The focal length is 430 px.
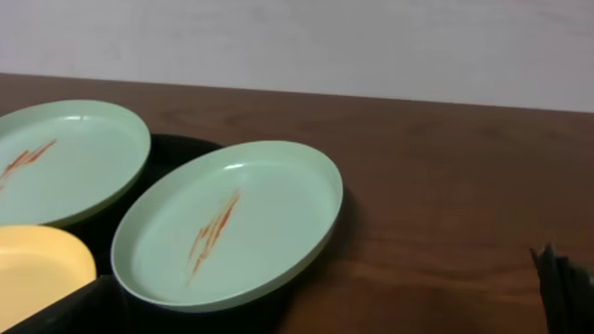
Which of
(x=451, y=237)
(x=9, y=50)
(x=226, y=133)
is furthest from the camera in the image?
(x=9, y=50)

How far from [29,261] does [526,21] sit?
1.889ft

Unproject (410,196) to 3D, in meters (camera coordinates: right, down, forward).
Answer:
(0.111, 0.028, 0.409)

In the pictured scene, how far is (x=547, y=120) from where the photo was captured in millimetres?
528

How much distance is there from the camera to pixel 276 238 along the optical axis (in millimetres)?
325

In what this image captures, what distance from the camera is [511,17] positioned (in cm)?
50.6

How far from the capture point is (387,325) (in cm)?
29.0

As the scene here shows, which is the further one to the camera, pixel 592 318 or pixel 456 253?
pixel 456 253

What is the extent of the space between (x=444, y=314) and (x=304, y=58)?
1.338 feet

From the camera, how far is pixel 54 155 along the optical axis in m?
0.448

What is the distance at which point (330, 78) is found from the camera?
1.981ft

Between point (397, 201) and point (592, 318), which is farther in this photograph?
point (397, 201)

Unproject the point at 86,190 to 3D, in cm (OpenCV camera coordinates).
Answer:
(-19.6, 2.1, 41.0)

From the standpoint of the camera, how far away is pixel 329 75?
60.2 centimetres

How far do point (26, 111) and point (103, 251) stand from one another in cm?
22.5

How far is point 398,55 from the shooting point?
562mm

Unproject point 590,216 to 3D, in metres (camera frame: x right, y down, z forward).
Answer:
(0.267, 0.045, 0.371)

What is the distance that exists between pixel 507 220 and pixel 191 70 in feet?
1.605

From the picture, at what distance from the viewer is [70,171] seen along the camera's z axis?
43.1cm

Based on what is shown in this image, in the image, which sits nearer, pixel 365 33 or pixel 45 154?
pixel 45 154

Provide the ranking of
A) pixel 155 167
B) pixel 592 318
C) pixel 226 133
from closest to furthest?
pixel 592 318, pixel 155 167, pixel 226 133

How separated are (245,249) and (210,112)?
0.303m

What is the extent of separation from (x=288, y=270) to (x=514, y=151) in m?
0.328
